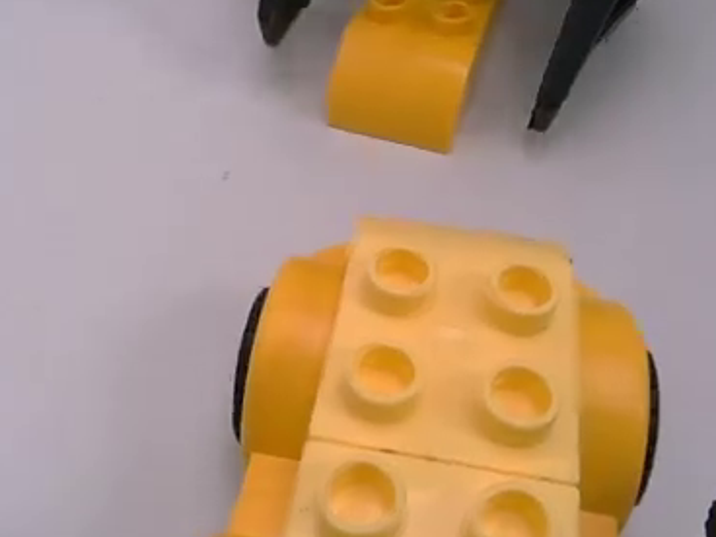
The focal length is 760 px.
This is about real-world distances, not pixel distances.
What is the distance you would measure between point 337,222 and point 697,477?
0.087m

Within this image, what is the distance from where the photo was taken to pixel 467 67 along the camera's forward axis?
7.00 inches

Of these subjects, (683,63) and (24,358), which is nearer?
(24,358)

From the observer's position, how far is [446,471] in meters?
0.090

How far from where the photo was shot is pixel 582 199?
179 millimetres

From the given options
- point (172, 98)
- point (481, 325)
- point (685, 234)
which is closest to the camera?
point (481, 325)

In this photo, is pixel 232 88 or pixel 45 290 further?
pixel 232 88

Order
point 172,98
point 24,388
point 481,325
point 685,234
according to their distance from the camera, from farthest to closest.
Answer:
point 172,98 → point 685,234 → point 24,388 → point 481,325

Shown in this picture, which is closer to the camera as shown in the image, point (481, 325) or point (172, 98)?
point (481, 325)

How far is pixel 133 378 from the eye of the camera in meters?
0.143

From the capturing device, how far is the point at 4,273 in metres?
0.158

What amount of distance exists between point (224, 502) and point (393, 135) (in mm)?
98

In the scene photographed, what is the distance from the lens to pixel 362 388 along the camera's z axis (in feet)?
0.307

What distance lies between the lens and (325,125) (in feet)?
0.634

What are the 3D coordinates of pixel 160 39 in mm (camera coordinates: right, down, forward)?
(-58, -67, 217)

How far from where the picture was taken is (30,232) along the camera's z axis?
0.166m

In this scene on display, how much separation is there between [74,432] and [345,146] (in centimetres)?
9.3

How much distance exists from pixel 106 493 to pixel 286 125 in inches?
3.99

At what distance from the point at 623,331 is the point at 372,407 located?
1.68 inches

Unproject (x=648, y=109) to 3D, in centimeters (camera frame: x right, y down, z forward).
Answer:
(7.8, -4.2, 20.2)

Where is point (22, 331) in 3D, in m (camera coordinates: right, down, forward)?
(-0.066, 0.012, 0.149)

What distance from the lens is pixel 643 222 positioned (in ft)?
0.572

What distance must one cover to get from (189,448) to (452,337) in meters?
0.057
